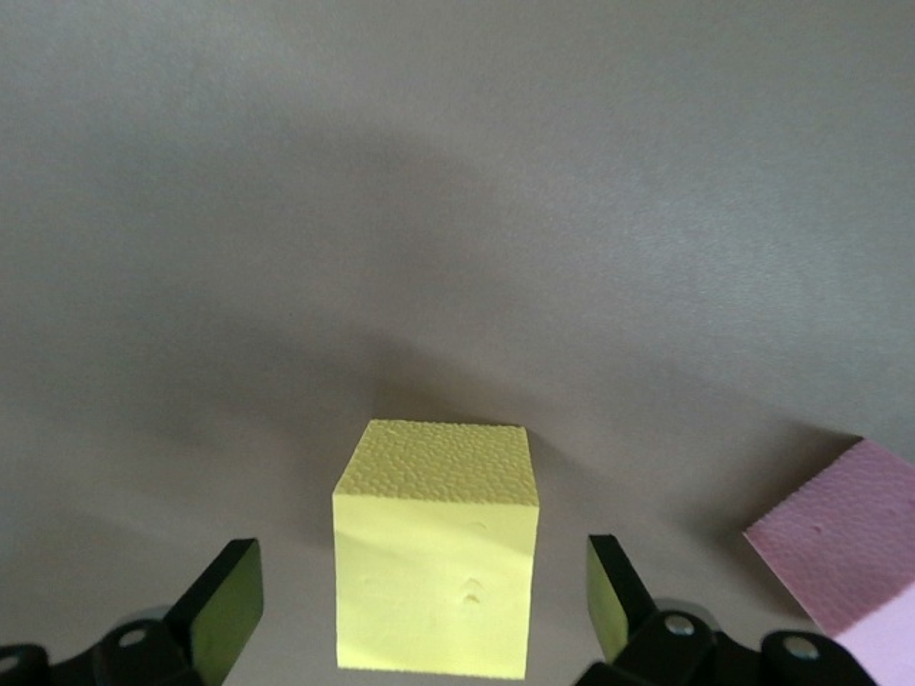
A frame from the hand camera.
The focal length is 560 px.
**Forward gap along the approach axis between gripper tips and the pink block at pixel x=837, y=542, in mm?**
25 mm

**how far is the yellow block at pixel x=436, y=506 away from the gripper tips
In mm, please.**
13 mm

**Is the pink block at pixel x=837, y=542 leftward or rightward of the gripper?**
Right

